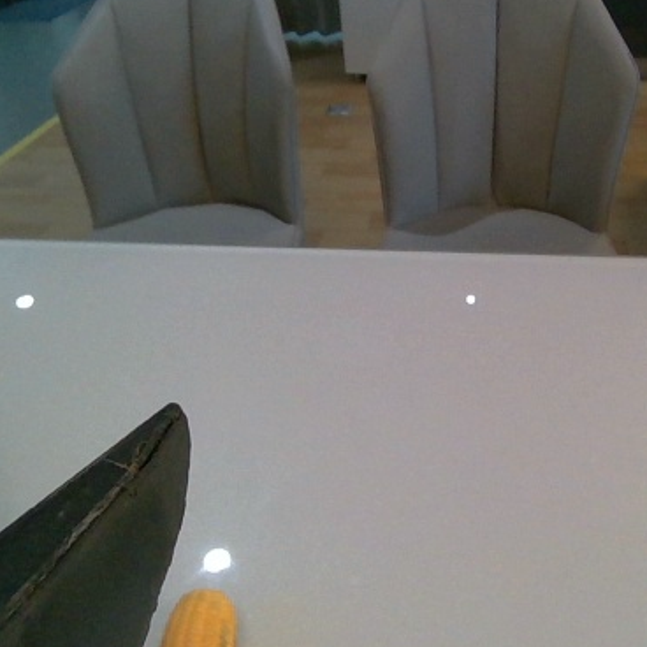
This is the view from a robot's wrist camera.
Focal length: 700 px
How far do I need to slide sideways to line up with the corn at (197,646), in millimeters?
128 millimeters to the left
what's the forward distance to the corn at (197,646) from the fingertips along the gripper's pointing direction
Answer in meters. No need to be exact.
approximately 0.15 meters
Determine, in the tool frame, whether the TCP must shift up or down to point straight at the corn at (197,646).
down
